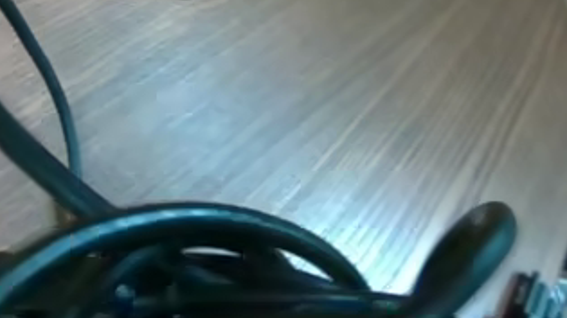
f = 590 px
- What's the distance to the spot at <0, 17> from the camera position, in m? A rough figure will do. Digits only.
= 0.27
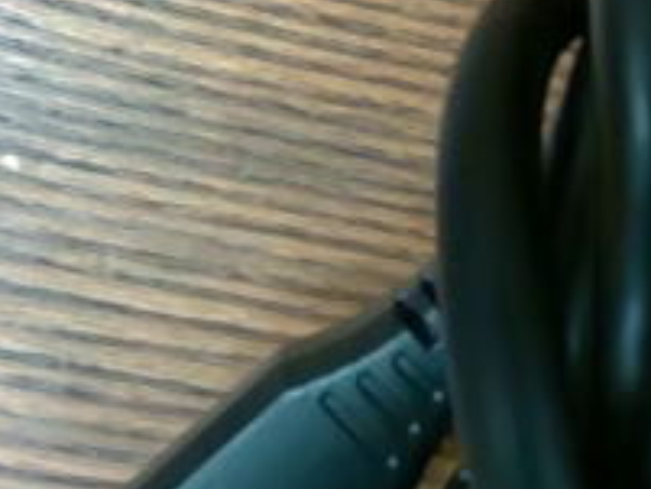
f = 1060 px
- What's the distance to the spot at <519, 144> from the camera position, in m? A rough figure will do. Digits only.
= 0.07
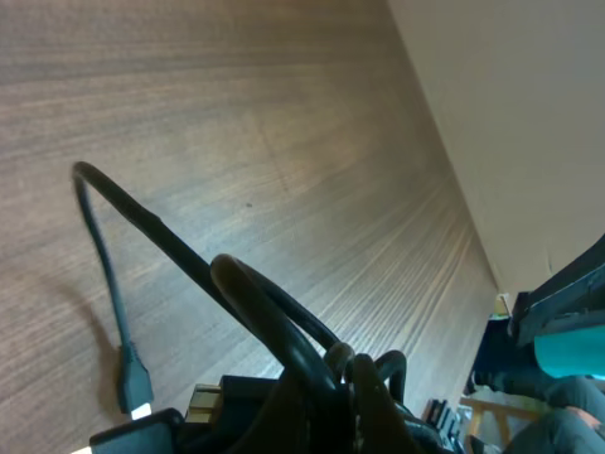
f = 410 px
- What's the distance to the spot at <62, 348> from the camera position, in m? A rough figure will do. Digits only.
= 0.26
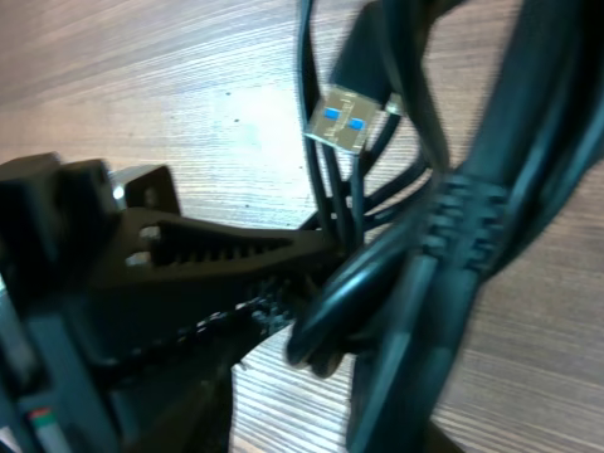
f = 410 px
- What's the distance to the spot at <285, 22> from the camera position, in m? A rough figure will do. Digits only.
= 0.33
